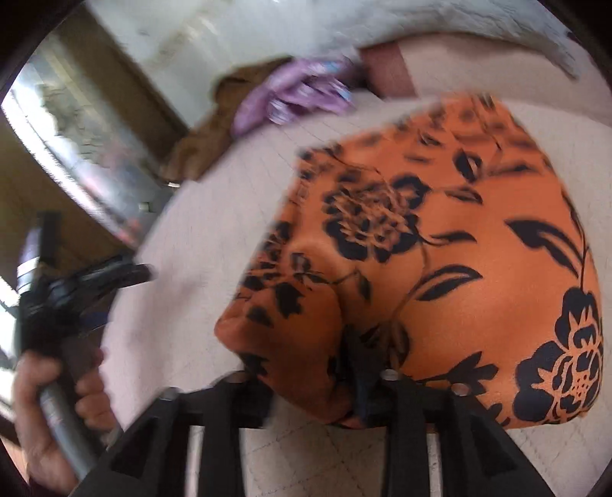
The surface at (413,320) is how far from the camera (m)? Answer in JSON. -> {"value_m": 0.096}
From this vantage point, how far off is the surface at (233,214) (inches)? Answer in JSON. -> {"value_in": 12.5}
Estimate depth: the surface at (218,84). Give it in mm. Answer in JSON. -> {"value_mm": 634}
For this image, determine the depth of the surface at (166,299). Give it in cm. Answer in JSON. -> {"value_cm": 27.8}
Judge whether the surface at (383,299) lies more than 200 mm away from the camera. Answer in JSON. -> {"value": false}
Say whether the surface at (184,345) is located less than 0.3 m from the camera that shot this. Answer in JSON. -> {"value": true}
